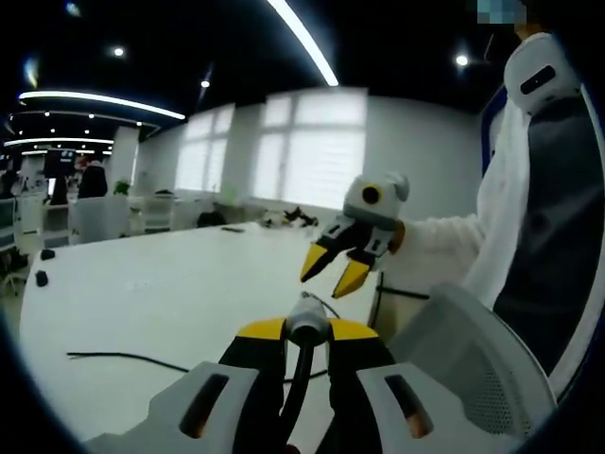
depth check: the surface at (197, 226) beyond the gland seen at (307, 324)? Yes.
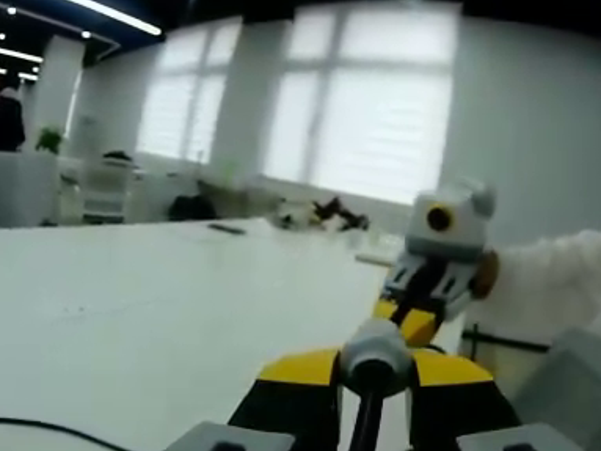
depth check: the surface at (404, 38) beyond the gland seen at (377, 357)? Yes.
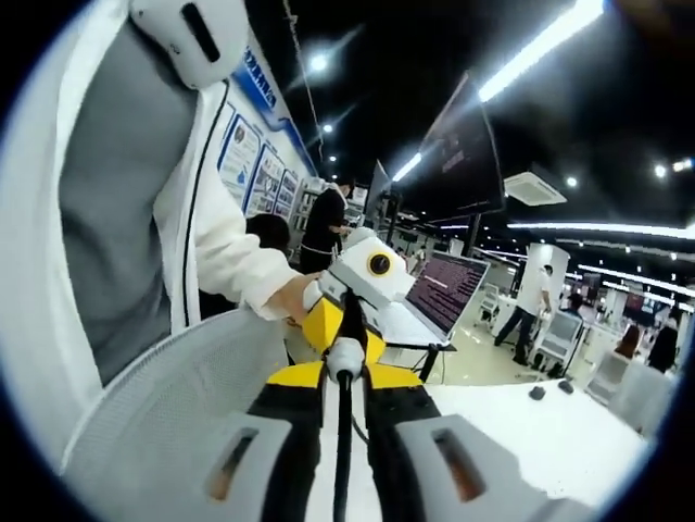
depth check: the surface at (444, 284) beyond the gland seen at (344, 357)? Yes.
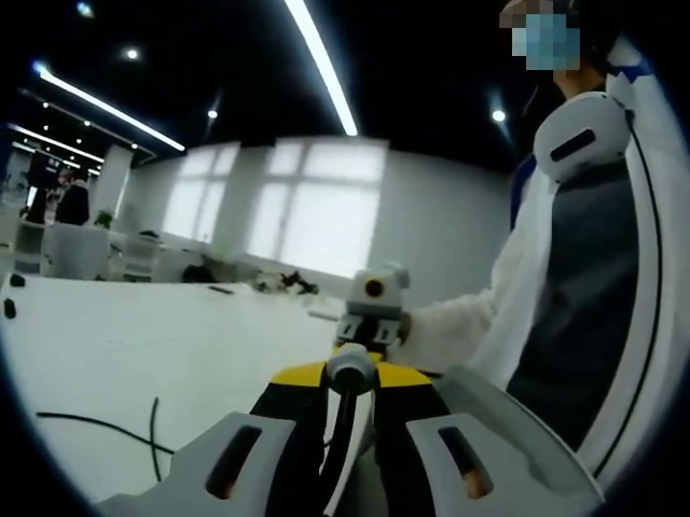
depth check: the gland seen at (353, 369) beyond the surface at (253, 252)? No.
